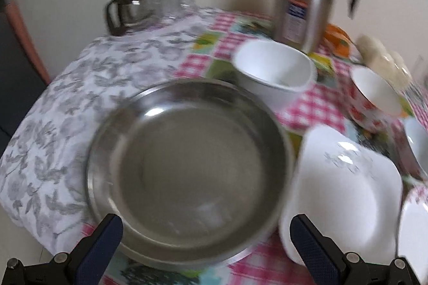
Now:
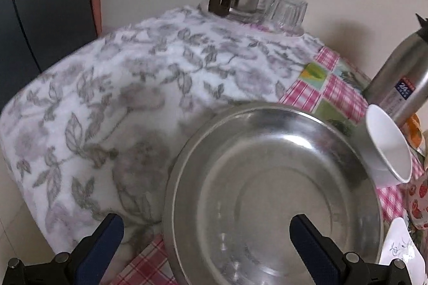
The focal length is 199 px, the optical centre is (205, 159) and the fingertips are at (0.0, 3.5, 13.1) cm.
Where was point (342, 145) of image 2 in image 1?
[222, 89]
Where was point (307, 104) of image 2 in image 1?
[196, 71]
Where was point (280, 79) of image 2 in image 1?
[170, 62]
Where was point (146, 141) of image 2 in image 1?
[79, 153]
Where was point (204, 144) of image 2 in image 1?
[103, 143]
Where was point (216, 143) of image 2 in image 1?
[112, 135]
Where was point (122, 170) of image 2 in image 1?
[69, 177]
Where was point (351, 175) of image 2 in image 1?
[243, 109]
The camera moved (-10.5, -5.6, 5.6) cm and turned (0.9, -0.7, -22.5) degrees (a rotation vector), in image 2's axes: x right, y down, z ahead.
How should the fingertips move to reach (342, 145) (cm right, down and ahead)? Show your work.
In image 1: (222, 89)
Lens distortion: too large to triangulate
Estimated depth ≈ 19.2 cm
Right of the camera ≈ 16.1 cm
Down from the camera ≈ -1.6 cm
From the fingertips = (right, down, depth) − fingertips = (16.1, -1.6, 19.2) − (0.0, 3.5, 13.1) = (16.1, -5.1, 6.1) cm
Between the fingers? no
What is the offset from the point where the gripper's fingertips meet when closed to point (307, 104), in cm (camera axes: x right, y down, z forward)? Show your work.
In image 1: (196, 71)
Lens distortion: too large to triangulate
Estimated depth ≈ 25.6 cm
Right of the camera ≈ 15.0 cm
Down from the camera ≈ -8.0 cm
From the fingertips = (right, down, depth) − fingertips = (15.0, -8.0, 25.6) − (0.0, 3.5, 13.1) = (15.0, -11.5, 12.5) cm
Between the fingers? no
